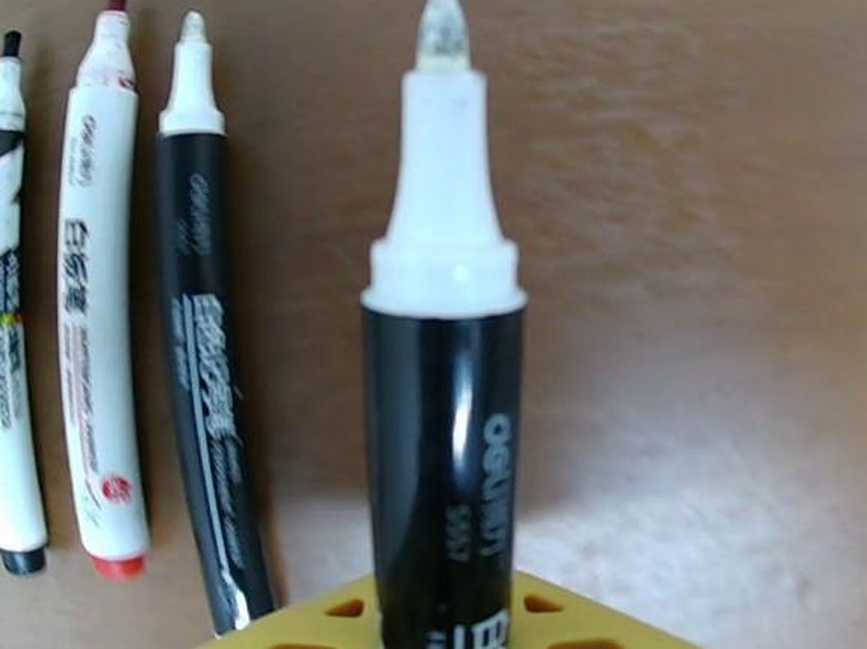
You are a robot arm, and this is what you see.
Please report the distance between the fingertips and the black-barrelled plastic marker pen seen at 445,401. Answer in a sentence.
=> Measured at the fingertips, my distance to the black-barrelled plastic marker pen seen at 445,401 is 2.0 inches.
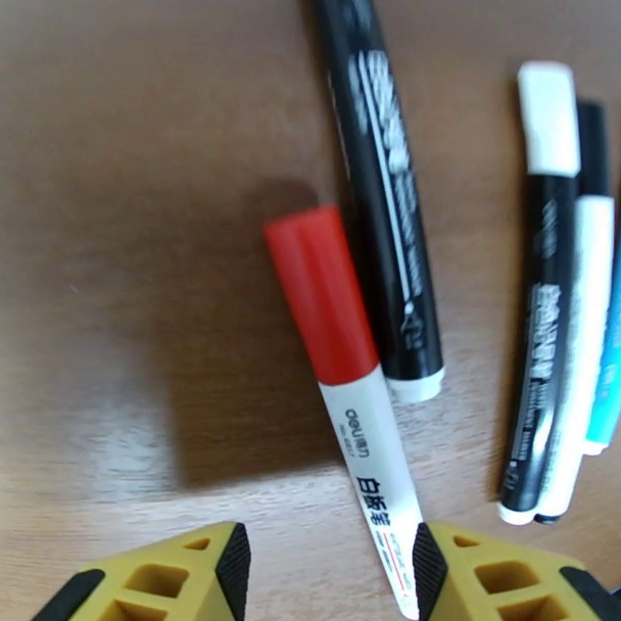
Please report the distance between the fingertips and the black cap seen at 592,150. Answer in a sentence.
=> Measured at the fingertips, my distance to the black cap seen at 592,150 is 4.9 inches.
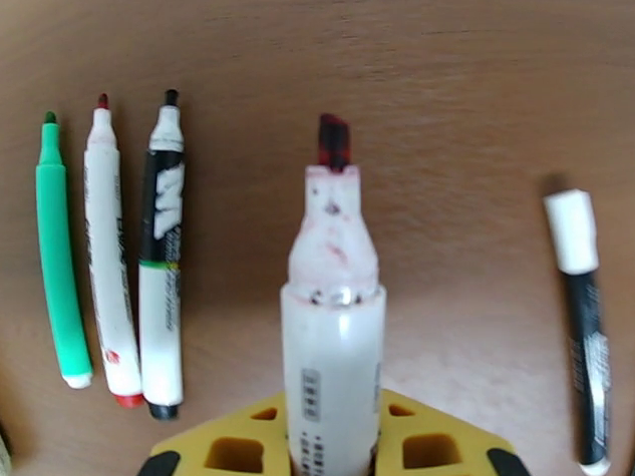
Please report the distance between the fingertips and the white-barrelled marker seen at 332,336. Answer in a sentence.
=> Measured at the fingertips, my distance to the white-barrelled marker seen at 332,336 is 1.8 inches.
